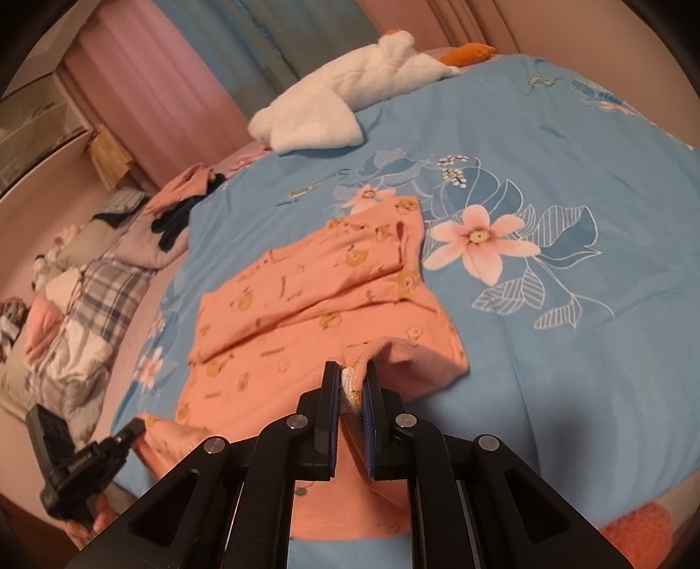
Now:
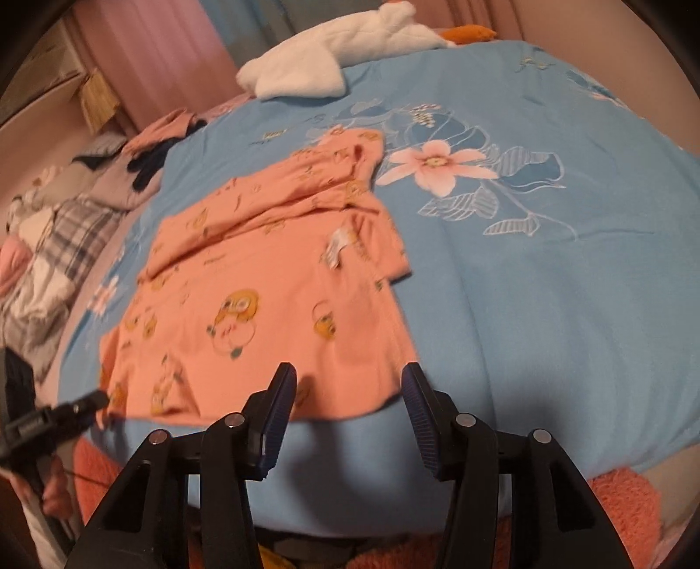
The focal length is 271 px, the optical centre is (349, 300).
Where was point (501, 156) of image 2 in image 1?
[538, 221]
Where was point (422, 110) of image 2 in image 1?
[450, 164]
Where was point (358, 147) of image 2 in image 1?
[399, 223]
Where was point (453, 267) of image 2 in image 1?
[510, 369]
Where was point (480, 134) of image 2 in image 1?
[513, 190]
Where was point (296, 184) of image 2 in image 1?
[347, 274]
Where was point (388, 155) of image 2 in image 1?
[429, 228]
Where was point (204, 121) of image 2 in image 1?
[222, 176]
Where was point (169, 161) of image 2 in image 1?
[194, 220]
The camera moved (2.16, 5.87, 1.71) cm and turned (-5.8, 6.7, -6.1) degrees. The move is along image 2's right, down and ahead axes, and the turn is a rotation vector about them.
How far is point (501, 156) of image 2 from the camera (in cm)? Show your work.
In image 1: (538, 221)
Lens distortion: too large to triangulate
Depth by eye ≈ 20.2 cm
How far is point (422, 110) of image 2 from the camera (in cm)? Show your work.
In image 1: (450, 164)
Lens distortion: too large to triangulate
Depth by eye ≈ 30.1 cm
